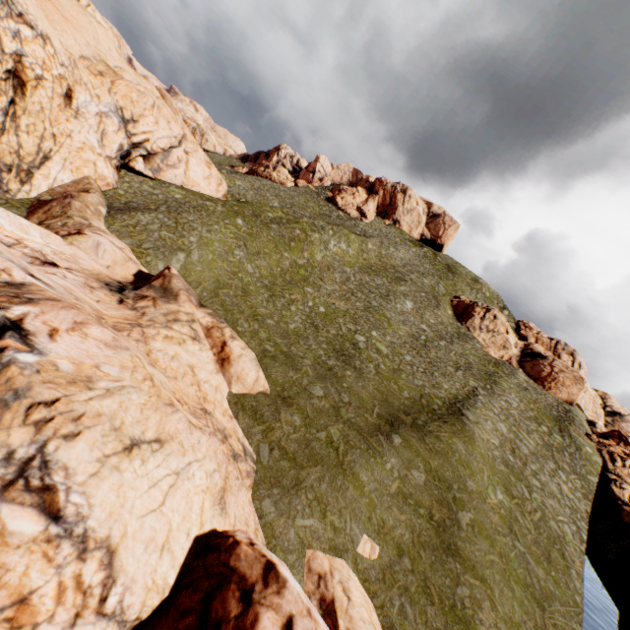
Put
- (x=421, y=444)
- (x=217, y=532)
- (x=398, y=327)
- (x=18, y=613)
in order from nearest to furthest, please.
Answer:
1. (x=18, y=613)
2. (x=217, y=532)
3. (x=421, y=444)
4. (x=398, y=327)

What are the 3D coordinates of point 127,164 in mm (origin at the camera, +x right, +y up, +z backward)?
(-20650, 16531, -34688)

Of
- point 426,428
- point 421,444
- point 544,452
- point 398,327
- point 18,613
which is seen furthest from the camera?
point 398,327

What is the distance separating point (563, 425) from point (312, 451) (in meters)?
37.3

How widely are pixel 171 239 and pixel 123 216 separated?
14.4 ft

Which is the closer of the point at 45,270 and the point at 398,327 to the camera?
the point at 45,270

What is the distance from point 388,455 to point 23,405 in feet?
62.9

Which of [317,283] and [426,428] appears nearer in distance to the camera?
[426,428]

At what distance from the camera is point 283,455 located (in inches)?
664

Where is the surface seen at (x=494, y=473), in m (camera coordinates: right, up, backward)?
(13.89, -12.29, -24.36)

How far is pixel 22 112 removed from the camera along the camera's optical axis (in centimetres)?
2180

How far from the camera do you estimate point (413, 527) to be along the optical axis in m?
17.1

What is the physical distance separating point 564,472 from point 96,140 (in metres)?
54.8

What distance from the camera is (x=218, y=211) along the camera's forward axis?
36.9m

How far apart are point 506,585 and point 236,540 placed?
16.7m

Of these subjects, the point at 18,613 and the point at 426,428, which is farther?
the point at 426,428

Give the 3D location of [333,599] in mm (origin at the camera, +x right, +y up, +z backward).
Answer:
(691, -10814, -11953)

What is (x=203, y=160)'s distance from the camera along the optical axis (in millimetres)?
42281

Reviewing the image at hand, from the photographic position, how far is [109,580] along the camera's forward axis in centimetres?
725

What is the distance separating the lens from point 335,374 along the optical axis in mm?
27109

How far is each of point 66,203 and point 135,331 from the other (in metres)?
15.7

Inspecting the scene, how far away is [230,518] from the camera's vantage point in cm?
1140

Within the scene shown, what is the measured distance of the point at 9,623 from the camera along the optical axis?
6.25 meters
